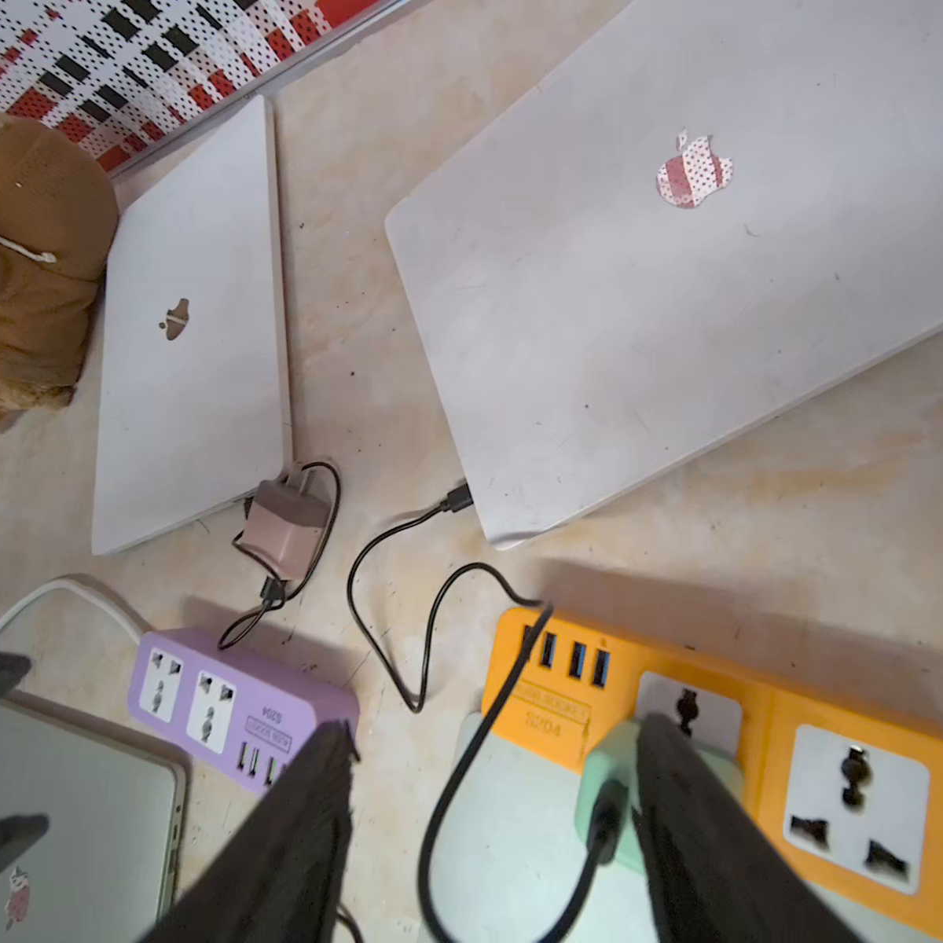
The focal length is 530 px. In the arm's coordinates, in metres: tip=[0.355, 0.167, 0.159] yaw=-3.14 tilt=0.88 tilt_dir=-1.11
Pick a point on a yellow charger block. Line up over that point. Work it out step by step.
Yellow charger block: pixel (572, 698)
Going straight down, the gripper lands at: (639, 704)
Error right in the picture ≈ -0.026 m
Error up in the picture ≈ 0.000 m
Picture right, in the arm's axes = (cos(yaw), sin(yaw)) = (cos(-3.14), sin(-3.14)) = (-1.000, -0.002)
Picture up, in the arm's axes = (-sin(yaw), cos(yaw)) = (0.002, -1.000)
Move = error right * picture right + error up * picture up = -0.026 * (-1.000, -0.002) + 0.000 * (0.002, -1.000) = (0.026, 0.000) m
Target = tip + move = (0.355, 0.167) + (0.026, 0.000) = (0.381, 0.167) m
Distance to move = sqrt(0.026^2 + 0.000^2) = 0.026 m
Lined up already (within 0.02 m)? 0.026 >= 0.02, so no
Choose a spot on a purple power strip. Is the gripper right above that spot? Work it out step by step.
Purple power strip: pixel (232, 705)
Going straight down, the gripper lands at: (639, 704)
Error right in the picture ≈ -0.220 m
Error up in the picture ≈ -0.013 m
Picture right, in the arm's axes = (cos(yaw), sin(yaw)) = (cos(-3.14), sin(-3.14)) = (-1.000, -0.002)
Picture up, in the arm's axes = (-sin(yaw), cos(yaw)) = (0.002, -1.000)
Move = error right * picture right + error up * picture up = -0.220 * (-1.000, -0.002) + (-0.013) * (0.002, -1.000) = (0.220, 0.013) m
Target = tip + move = (0.355, 0.167) + (0.220, 0.013) = (0.575, 0.180) m
Distance to move = sqrt(0.220^2 + 0.013^2) = 0.220 m
Lined up (within 0.02 m)? 0.220 >= 0.02, so no
